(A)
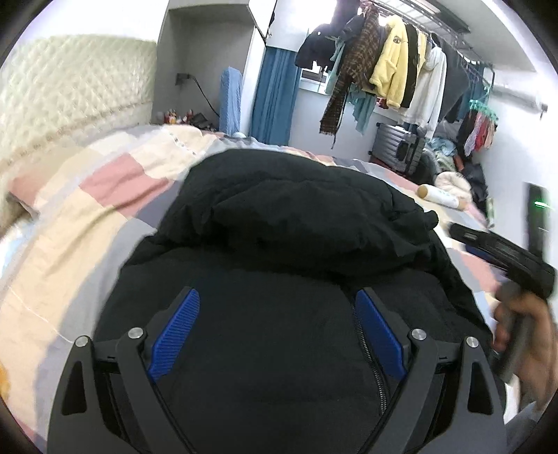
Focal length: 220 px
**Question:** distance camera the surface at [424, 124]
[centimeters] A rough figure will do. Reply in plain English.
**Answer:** Measured from the camera, the surface at [424, 124] is 110 cm away.

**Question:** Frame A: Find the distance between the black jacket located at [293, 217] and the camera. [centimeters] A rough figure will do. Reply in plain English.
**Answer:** The depth of the black jacket located at [293, 217] is 24 cm.

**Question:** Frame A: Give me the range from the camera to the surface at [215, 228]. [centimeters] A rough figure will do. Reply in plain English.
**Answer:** In camera coordinates, the surface at [215, 228] has a depth of 25 cm.

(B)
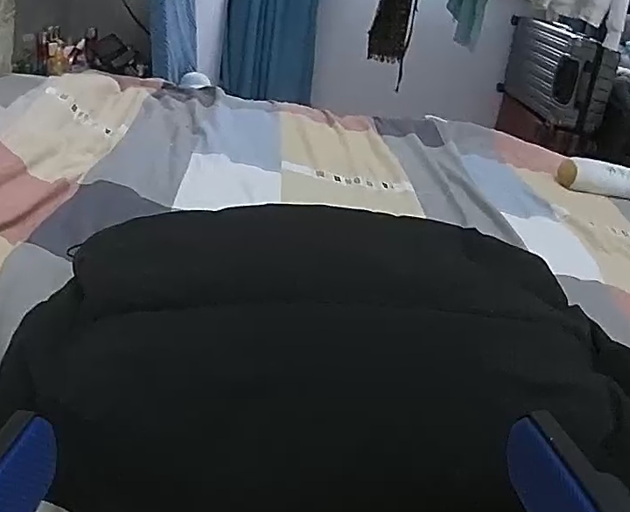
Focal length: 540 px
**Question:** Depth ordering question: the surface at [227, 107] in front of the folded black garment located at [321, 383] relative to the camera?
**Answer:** No

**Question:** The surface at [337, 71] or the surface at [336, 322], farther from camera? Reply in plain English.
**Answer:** Between the surface at [337, 71] and the surface at [336, 322], the more distant from the lens is the surface at [337, 71].

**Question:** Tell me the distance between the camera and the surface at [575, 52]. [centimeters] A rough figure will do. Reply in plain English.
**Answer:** The scene depth at the surface at [575, 52] is 184 cm.

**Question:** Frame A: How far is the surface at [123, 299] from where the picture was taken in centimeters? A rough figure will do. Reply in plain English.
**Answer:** Measured from the camera, the surface at [123, 299] is 18 cm away.

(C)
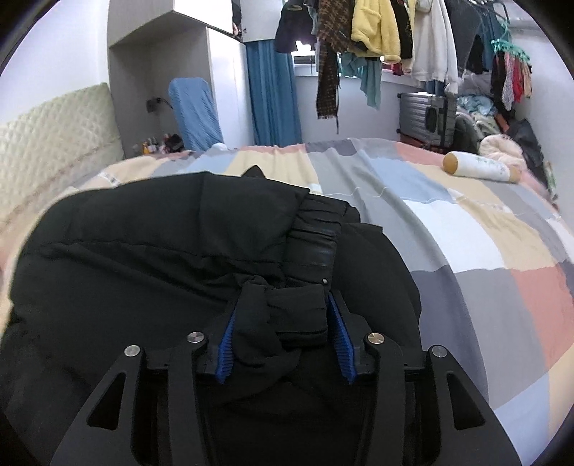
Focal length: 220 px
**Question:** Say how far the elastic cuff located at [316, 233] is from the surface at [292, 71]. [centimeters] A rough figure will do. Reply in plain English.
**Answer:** Taking depth into account, the elastic cuff located at [316, 233] and the surface at [292, 71] are 193 cm apart.

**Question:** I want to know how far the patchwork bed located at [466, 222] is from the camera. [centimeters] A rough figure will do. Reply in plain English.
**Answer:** Seen from the camera, the patchwork bed located at [466, 222] lies at a depth of 28 cm.

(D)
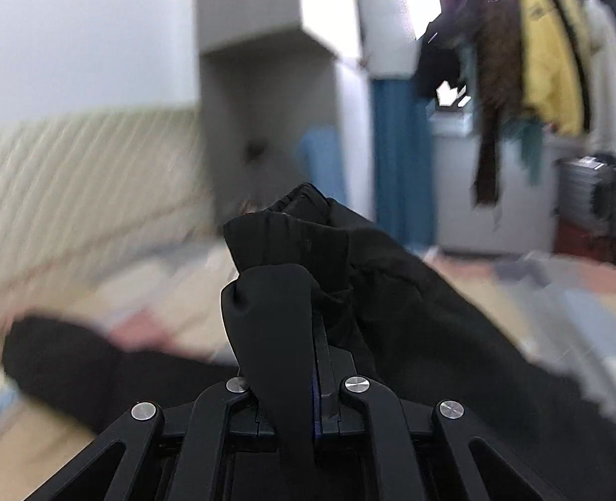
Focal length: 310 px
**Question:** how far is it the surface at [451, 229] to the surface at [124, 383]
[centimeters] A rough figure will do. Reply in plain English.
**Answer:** Measured in 3D, the distance from the surface at [451, 229] to the surface at [124, 383] is 211 cm.

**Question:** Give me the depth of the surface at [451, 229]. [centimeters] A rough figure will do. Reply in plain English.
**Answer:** Along the camera's viewing axis, the surface at [451, 229] is 198 cm out.

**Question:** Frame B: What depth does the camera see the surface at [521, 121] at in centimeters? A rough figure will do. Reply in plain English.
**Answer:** The z-distance from the camera to the surface at [521, 121] is 227 cm.

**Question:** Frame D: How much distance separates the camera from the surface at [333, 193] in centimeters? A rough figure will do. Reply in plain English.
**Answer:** The surface at [333, 193] has a depth from the camera of 107 cm.

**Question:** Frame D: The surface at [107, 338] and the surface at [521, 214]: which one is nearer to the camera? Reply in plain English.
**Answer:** Between the surface at [107, 338] and the surface at [521, 214], the one closer to the camera is the surface at [107, 338].

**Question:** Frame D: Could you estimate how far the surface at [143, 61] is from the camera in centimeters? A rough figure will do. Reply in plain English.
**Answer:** Relative to the camera, the surface at [143, 61] sits at a depth of 80 cm.

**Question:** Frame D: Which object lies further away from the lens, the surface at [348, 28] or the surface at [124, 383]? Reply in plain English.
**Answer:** Comparing the surface at [124, 383] and the surface at [348, 28], the more distant object is the surface at [348, 28].

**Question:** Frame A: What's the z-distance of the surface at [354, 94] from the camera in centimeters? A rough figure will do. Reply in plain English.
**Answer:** Looking through the camera, the surface at [354, 94] is about 145 cm away.

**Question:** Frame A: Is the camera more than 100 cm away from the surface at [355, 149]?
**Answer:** Yes

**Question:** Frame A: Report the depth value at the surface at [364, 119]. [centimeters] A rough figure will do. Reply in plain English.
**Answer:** Looking through the camera, the surface at [364, 119] is about 151 cm away.

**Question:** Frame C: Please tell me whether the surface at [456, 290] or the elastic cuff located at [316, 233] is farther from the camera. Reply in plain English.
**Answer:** Of the surface at [456, 290] and the elastic cuff located at [316, 233], the more distant from the viewpoint is the surface at [456, 290].

